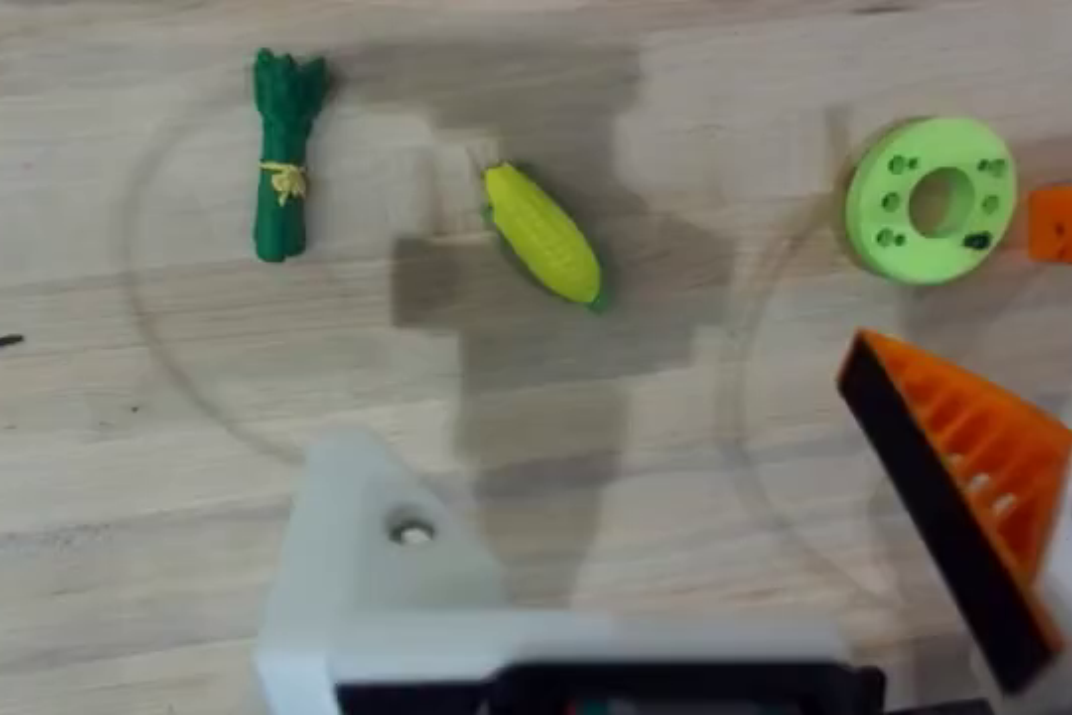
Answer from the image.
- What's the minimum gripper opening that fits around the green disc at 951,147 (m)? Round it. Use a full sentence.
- The green disc at 951,147 measures 0.09 metres across.
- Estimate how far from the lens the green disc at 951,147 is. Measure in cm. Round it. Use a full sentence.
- The distance between the lens and the green disc at 951,147 is 39 centimetres.
